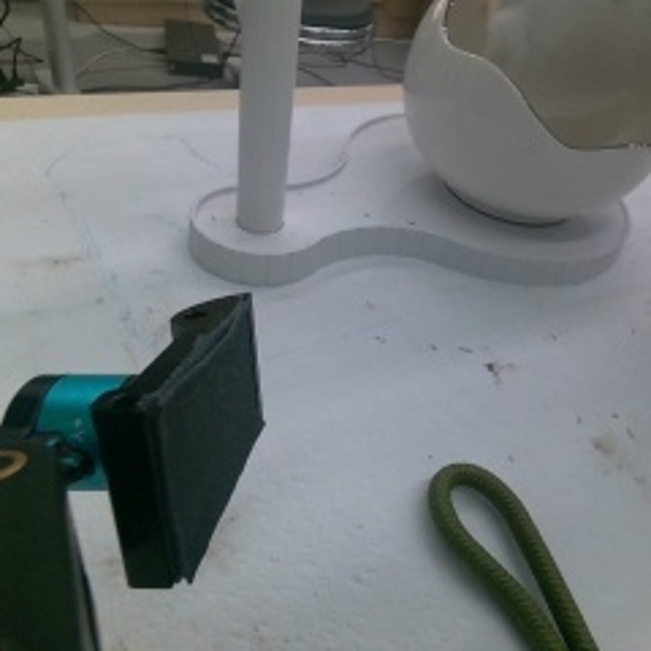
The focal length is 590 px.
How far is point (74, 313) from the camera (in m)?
0.212
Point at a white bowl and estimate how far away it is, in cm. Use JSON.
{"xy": [538, 169], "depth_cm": 25.9}
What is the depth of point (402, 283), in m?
0.269
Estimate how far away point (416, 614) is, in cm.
15.8
